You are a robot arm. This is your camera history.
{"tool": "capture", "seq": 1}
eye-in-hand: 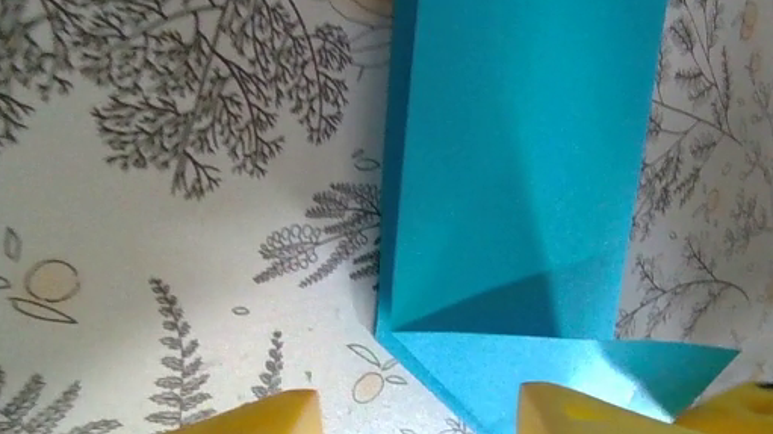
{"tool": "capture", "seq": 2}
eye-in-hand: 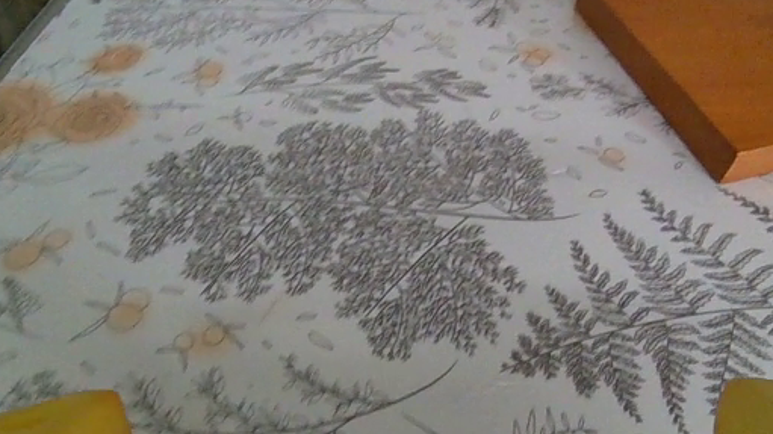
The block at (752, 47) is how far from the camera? 243 millimeters
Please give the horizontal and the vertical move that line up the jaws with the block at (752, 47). Right by 141 millimeters, up by 22 millimeters
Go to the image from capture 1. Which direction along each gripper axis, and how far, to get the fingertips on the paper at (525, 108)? Right by 26 millimeters, up by 29 millimeters, forward by 69 millimeters
